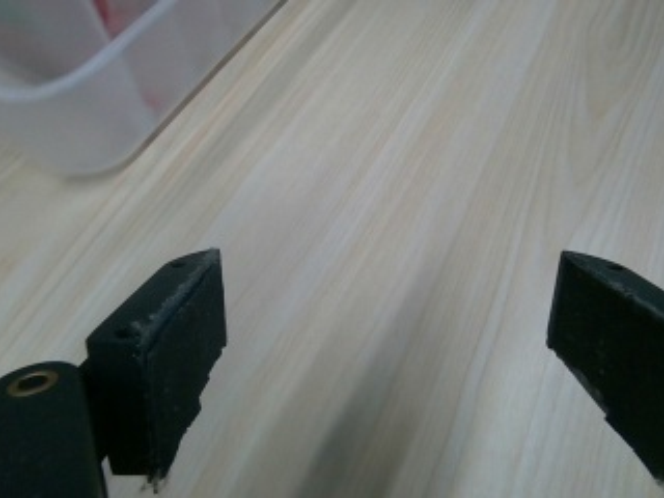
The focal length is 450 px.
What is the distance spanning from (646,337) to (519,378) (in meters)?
0.086

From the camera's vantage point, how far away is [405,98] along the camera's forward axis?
201 millimetres

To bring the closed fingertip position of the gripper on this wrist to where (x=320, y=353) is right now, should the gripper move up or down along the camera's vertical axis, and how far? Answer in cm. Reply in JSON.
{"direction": "down", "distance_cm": 2.7}

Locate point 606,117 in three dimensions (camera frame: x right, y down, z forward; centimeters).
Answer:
(12.7, -6.1, 20.2)

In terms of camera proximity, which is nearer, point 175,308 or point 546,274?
point 175,308

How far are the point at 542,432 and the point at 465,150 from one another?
0.368 feet

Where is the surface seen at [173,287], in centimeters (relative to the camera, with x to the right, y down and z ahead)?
(-2.7, 0.6, 7.7)

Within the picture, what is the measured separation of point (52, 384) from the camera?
62 millimetres

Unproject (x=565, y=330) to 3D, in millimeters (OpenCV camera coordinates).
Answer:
(45, 16, 84)

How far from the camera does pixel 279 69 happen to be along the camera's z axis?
0.673ft

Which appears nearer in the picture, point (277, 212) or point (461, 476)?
point (461, 476)

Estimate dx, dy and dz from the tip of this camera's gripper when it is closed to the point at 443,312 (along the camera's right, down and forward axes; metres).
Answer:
(0.025, 0.015, 0.044)

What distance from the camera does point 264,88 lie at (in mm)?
200

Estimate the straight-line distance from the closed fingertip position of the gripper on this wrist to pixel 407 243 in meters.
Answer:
0.058

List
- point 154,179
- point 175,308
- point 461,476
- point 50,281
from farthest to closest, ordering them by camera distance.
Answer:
point 154,179 → point 50,281 → point 461,476 → point 175,308

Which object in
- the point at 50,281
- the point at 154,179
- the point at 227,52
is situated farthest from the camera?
the point at 227,52

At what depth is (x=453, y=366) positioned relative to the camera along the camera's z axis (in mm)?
148

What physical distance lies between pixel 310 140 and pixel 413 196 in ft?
0.161

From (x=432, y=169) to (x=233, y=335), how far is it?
0.334 ft

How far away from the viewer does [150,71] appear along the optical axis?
0.154 metres

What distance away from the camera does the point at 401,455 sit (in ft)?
0.445

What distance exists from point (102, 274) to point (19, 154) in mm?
65

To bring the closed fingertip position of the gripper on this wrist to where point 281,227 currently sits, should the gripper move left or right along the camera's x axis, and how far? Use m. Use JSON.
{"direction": "left", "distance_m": 0.033}

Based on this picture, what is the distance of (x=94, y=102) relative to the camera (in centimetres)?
13.8

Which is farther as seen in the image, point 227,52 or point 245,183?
point 227,52

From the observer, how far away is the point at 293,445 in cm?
13.6

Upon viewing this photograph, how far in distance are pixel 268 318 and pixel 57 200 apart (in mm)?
92
